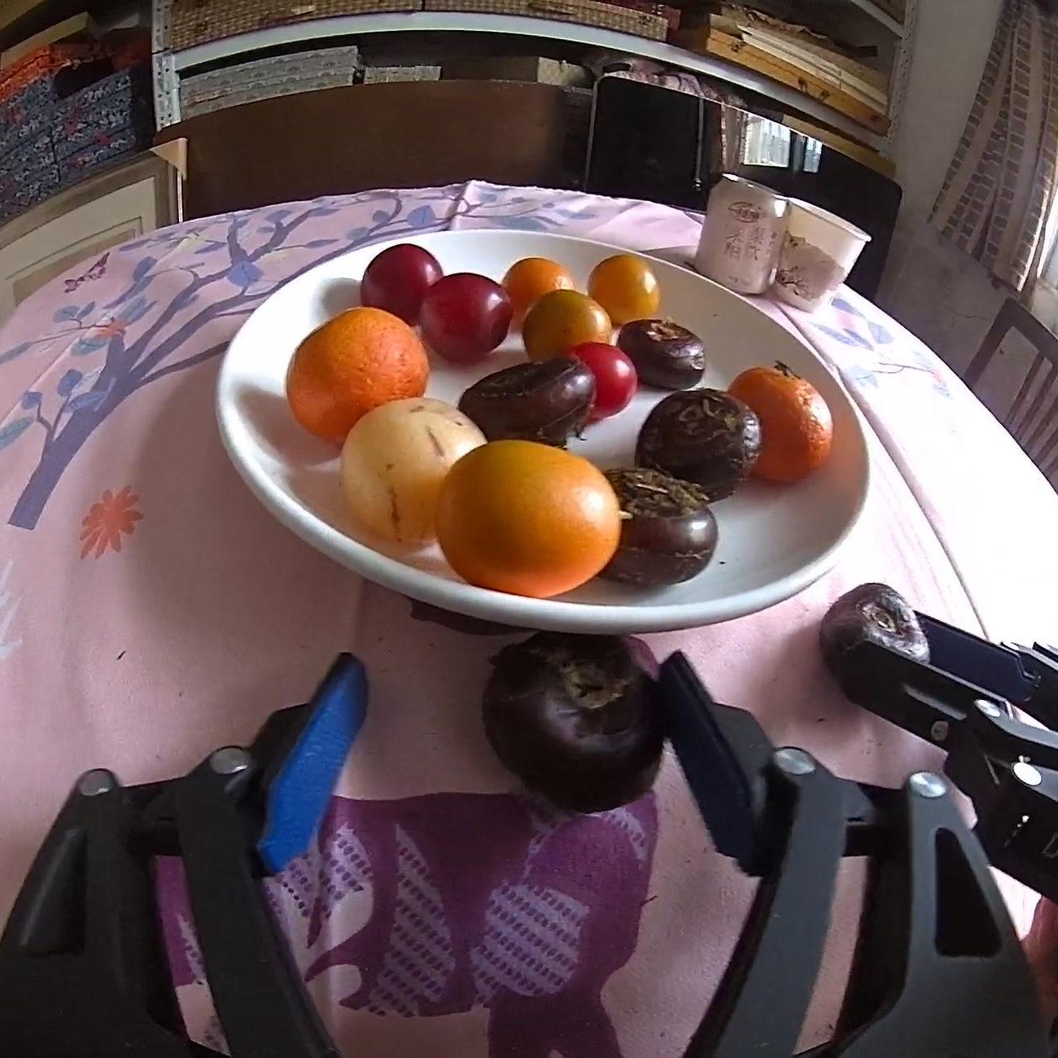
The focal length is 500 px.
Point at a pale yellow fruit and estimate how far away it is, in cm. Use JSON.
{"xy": [400, 449], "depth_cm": 11.8}
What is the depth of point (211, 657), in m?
0.119
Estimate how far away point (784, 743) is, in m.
0.118
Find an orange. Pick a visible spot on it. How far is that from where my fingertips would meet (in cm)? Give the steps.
Where the fingertips would meet: pixel (508, 666), depth ≈ 13.1 cm
Orange: pixel (526, 519), depth ≈ 9.8 cm
Ahead = object depth - fingertip depth = 9.8 - 13.1 = -3.3 cm
Right of the fingertips ≈ 0.4 cm
Down from the fingertips ≈ -3.8 cm
Distance = sqrt(ahead^2 + right^2 + down^2) = sqrt((-3.3)^2 + 0.4^2 + (-3.8)^2) = 5.0 cm
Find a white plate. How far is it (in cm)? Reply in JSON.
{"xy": [780, 538], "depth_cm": 14.6}
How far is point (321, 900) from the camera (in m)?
0.085
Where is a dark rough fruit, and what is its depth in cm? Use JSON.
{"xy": [572, 706], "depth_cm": 10.0}
